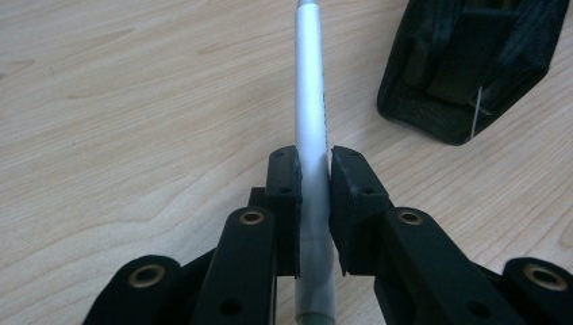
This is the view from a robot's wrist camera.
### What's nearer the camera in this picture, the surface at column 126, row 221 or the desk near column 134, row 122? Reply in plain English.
The surface at column 126, row 221 sits closer.

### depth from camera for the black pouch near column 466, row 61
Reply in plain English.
About 11.7 centimeters from the camera.

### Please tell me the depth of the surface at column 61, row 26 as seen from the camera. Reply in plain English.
23.3 centimeters or so.

